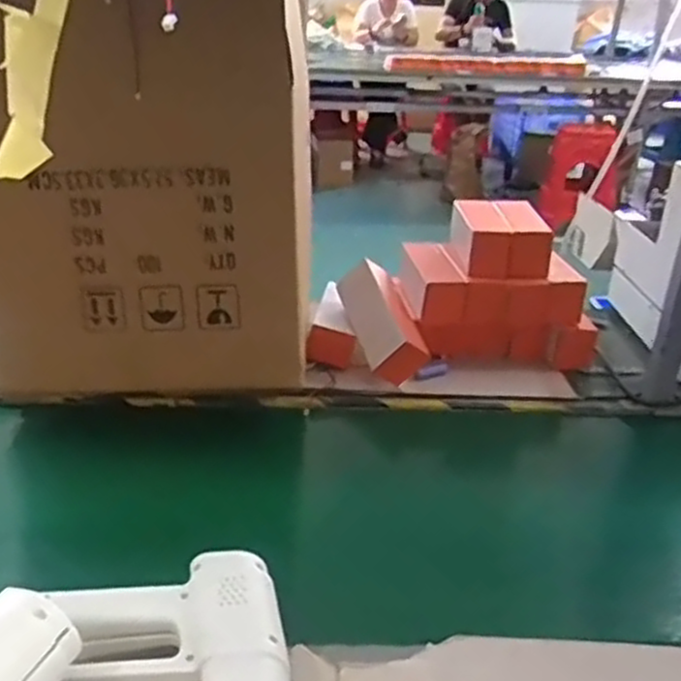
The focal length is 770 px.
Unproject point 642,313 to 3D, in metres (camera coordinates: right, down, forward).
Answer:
(0.481, -0.043, 1.231)

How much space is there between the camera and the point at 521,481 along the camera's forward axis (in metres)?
1.068

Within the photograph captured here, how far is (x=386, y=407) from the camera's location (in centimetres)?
103.4

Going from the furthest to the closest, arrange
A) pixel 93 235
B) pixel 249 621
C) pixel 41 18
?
1. pixel 93 235
2. pixel 249 621
3. pixel 41 18

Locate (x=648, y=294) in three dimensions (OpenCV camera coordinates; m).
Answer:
(0.481, -0.071, 1.209)

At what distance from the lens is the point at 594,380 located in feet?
3.570

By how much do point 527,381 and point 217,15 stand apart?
623mm

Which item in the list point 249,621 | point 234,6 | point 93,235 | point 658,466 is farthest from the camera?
point 658,466

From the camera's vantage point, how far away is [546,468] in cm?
105.9

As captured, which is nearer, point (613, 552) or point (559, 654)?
point (559, 654)

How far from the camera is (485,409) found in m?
1.030

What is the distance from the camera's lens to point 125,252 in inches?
33.58

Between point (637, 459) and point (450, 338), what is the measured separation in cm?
30.2

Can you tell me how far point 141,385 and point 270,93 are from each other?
0.364 meters

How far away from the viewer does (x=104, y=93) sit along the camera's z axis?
2.598 feet

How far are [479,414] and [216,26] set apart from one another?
0.579 meters

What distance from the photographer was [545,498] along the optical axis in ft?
3.503

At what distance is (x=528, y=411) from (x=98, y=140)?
63.3cm

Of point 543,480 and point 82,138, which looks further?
point 543,480

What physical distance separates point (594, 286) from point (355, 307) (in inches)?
22.36

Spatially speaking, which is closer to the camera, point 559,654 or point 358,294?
point 559,654

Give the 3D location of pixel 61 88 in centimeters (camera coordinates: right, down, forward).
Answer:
(-28.4, -25.6, 79.1)

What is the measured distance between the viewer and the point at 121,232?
0.846m
